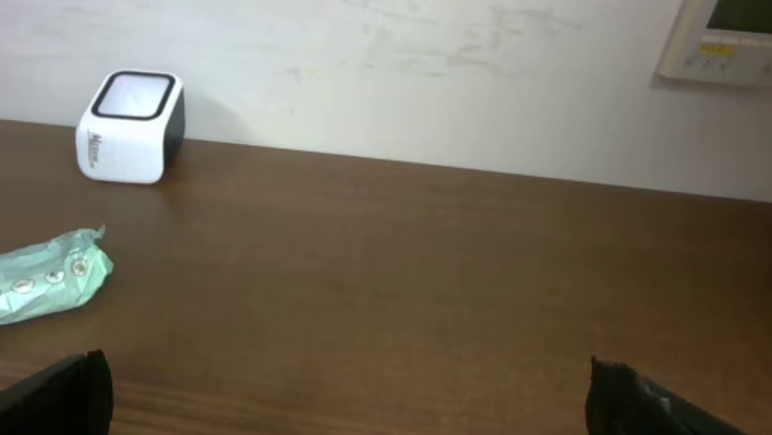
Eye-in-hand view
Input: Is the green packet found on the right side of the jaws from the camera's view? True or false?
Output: False
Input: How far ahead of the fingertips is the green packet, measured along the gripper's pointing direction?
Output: 7.8 in
